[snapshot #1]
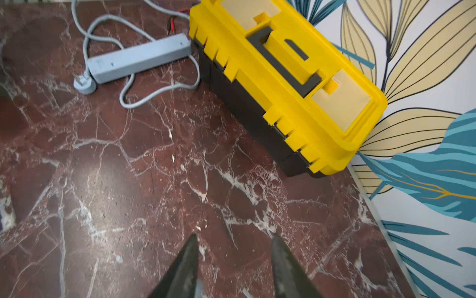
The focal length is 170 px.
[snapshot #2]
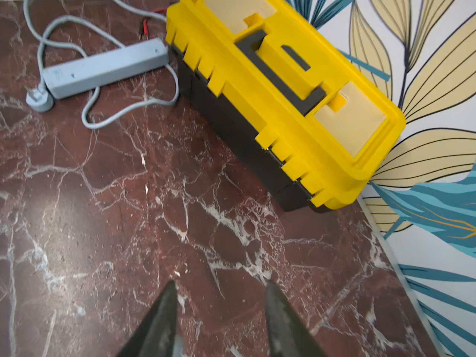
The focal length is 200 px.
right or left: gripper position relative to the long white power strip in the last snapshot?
right
